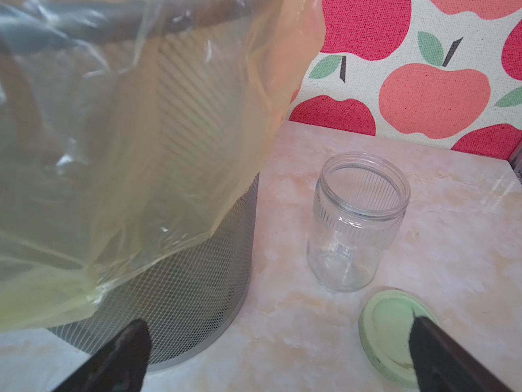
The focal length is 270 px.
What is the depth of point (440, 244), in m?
0.357
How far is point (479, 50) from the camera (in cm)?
45.9
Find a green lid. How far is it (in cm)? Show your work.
Location: (389, 314)
Opposite edges: (382, 374), (405, 293)
Apparent size = sqrt((405 - 382)^2 + (374 - 293)^2) = 84 px
Actual size: about 7.9 cm
Depth = focal length * actual size / apparent size = 270 * 7.9 / 84 = 25.4 cm
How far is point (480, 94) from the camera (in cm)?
49.7
